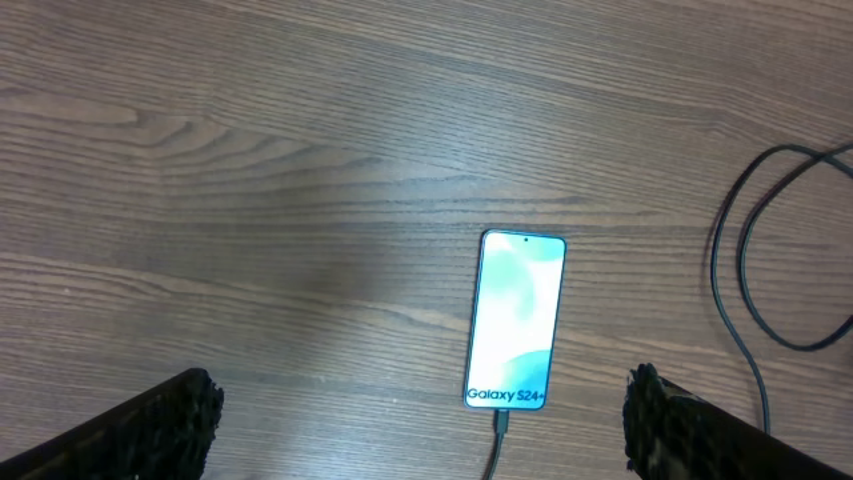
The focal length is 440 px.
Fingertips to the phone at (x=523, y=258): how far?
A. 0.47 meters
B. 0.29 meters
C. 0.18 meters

B

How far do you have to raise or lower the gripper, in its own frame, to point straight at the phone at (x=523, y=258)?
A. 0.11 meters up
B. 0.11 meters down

B

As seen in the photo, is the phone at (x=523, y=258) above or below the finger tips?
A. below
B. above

B

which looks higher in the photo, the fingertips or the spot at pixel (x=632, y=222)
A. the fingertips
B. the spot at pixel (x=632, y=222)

B

